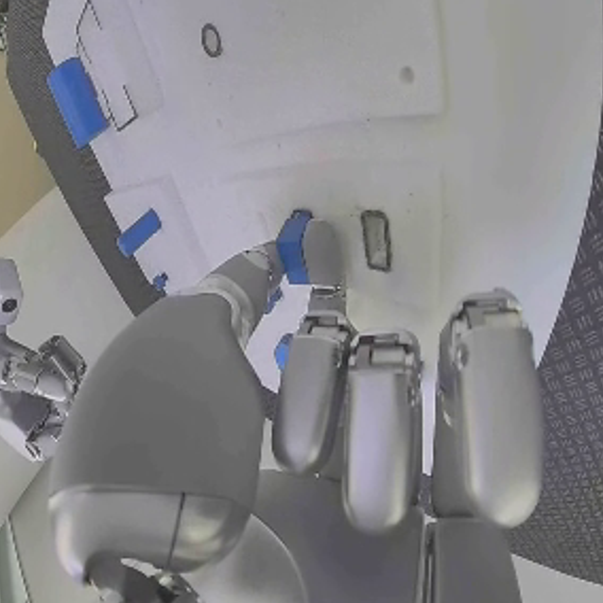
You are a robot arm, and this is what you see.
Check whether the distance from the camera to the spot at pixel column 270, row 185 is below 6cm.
no
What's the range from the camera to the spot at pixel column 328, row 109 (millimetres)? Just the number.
93
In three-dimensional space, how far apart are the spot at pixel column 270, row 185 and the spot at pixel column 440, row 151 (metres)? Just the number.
0.08
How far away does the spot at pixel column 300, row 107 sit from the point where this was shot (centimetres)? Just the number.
10
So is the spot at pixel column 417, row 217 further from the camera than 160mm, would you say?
no
